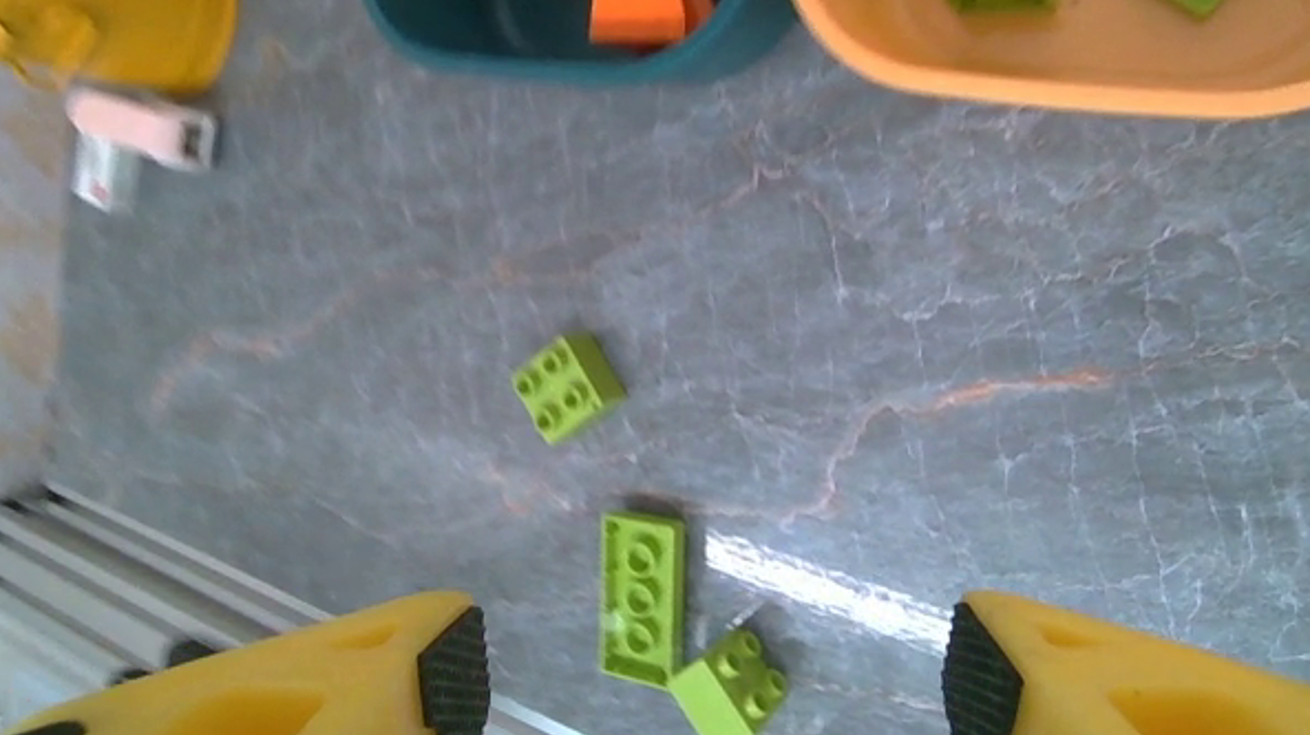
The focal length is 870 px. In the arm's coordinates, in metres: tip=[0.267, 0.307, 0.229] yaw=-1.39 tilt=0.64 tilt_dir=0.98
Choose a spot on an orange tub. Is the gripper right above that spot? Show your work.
Orange tub: at (968, 27)
Where the gripper would land: (1019, 401)
Offset right in the image ≈ -0.014 m
Offset up in the image ≈ 0.120 m
Image right, in the arm's axes = (cos(yaw), sin(yaw)) = (cos(-1.39), sin(-1.39)) = (0.180, -0.984)
Image up, in the arm's axes = (-sin(yaw), cos(yaw)) = (0.984, 0.180)
Move = offset right · image right + offset up · image up = -0.014 · (0.180, -0.984) + 0.120 · (0.984, 0.180) = (0.116, 0.035) m
Goal = tip + move = (0.267, 0.307) + (0.116, 0.035) = (0.383, 0.342) m
Length of the move = √(0.116² + 0.035²) = 0.121 m
Lined up (within 0.02 m)? 0.121 ≥ 0.02, so no
